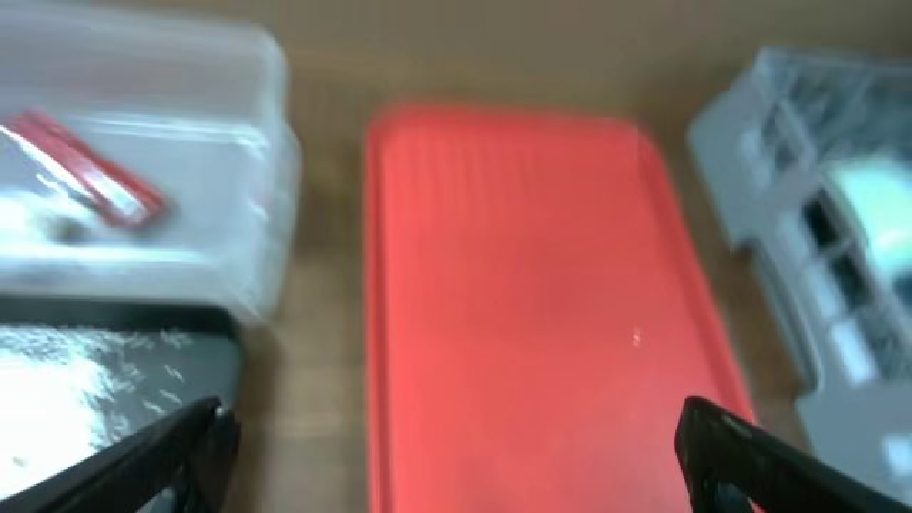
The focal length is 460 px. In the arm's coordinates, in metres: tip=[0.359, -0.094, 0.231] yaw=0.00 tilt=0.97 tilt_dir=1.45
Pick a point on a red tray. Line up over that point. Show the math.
Red tray: at (546, 335)
Where the gripper would land: (387, 482)
Offset right in the picture: about 0.118 m
Offset up in the picture: about 0.109 m
Picture right, in the arm's axes = (cos(yaw), sin(yaw)) = (cos(0.00), sin(0.00)) = (1.000, 0.000)
Picture up, in the arm's axes = (-sin(yaw), cos(yaw)) = (0.000, 1.000)
Move = offset right * picture right + offset up * picture up = 0.118 * (1.000, 0.000) + 0.109 * (0.000, 1.000) = (0.118, 0.109) m
New position = tip + move = (0.359, -0.094) + (0.118, 0.109) = (0.477, 0.015) m
Distance to move = sqrt(0.118^2 + 0.109^2) = 0.161 m
Lined up before the move (within 0.02 m)? 0.161 >= 0.02, so no
